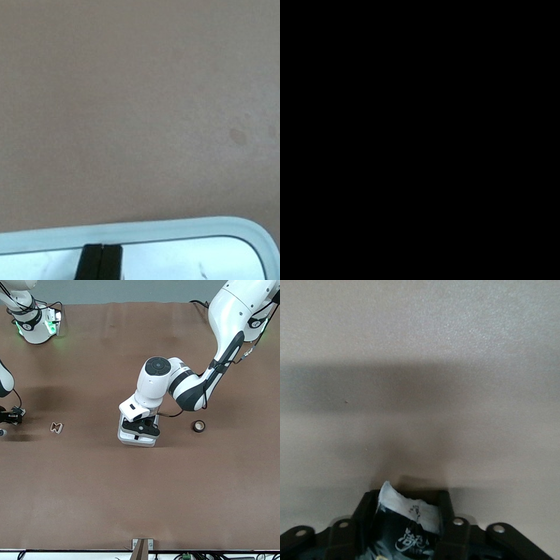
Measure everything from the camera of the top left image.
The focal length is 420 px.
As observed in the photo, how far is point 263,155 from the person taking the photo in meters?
0.30

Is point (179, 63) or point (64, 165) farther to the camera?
point (179, 63)

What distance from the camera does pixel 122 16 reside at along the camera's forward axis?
29.9 centimetres

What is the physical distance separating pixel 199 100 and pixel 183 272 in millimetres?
150

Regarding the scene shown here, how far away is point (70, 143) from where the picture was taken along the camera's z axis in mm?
278

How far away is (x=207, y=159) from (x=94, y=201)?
8.3 centimetres

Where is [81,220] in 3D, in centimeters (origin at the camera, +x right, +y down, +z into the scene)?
(-3.8, 5.2, 27.1)

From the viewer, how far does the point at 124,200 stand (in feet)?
0.91

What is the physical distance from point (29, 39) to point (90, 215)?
12.8 cm

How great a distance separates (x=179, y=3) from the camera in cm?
30.9

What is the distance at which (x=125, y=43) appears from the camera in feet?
0.97

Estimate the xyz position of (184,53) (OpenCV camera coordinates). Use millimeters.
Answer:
(32, -63, 302)

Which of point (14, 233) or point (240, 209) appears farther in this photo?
point (240, 209)

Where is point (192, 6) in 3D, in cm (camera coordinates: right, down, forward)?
(3.9, -10.0, 31.0)

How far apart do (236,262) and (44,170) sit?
0.14m

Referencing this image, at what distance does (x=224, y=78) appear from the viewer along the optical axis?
0.997 ft

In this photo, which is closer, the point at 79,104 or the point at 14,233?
the point at 14,233

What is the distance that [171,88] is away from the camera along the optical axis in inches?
11.66

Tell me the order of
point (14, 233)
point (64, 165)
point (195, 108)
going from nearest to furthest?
point (14, 233) < point (64, 165) < point (195, 108)

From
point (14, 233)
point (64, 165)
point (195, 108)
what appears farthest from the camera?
point (195, 108)

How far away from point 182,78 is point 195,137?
44 mm

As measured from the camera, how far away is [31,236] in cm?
17.0

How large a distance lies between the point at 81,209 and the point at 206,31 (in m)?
0.16
